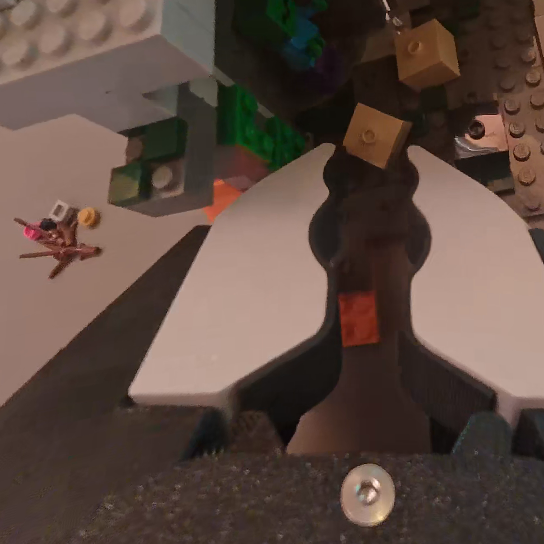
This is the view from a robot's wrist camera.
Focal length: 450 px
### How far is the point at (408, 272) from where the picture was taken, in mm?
about 141 millimetres

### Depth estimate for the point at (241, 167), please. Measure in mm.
about 113 millimetres

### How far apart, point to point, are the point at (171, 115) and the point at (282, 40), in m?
about 0.047 metres

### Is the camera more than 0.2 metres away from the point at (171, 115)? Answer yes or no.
no

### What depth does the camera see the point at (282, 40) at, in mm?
about 120 millimetres

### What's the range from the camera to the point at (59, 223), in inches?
about 8.5 inches

